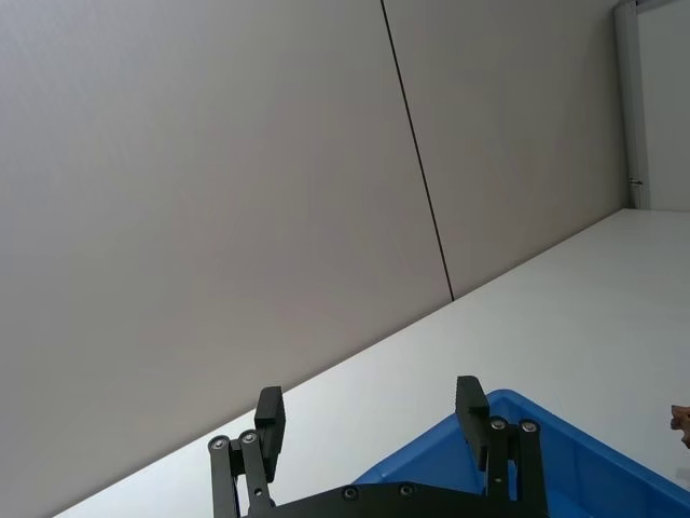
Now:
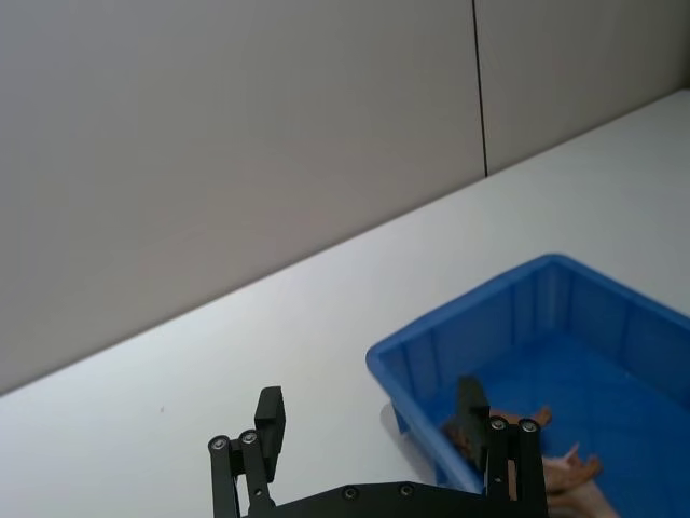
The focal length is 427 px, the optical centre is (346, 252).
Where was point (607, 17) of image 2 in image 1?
[541, 155]
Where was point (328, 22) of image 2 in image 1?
[288, 182]
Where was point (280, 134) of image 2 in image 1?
[249, 280]
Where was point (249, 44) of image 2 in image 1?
[218, 207]
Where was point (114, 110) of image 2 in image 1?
[92, 273]
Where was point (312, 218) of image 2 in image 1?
[283, 355]
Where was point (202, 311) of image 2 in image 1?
[171, 460]
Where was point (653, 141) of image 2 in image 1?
[604, 257]
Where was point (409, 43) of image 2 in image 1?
[364, 192]
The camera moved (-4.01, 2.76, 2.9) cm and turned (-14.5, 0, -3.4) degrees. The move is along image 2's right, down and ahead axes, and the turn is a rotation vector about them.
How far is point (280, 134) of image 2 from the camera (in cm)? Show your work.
In image 1: (249, 280)
Lens distortion: small
Without the rotation = (249, 280) rotated by (14.5, 0, 3.4) degrees = (249, 165)
Disparity in x = 249 - 280 = -31 px
Pixels from centre = 249 - 346 = -97 px
Depth = (focal length × move right - pixels from centre × move ahead) / disparity = (427 × (-4.01) - (-97) × 2.9) / (-31) = (-1712.27 - (-281.3)) / (-31) = -1430.97 / (-31) = 46.2 cm
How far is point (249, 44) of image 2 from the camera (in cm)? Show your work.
In image 1: (218, 207)
Lens distortion: small
Without the rotation = (218, 207) rotated by (14.5, 0, 3.4) degrees = (216, 84)
Disparity in y = 84 - 44 = 40 px
Pixels from centre = 84 - 252 = -168 px
Depth = (focal length × move down - pixels from centre × move ahead) / disparity = (427 × 2.76 - (-168) × 2.9) / 40 = (1178.52 - (-487.2)) / 40 = 1665.72 / 40 = 41.6 cm
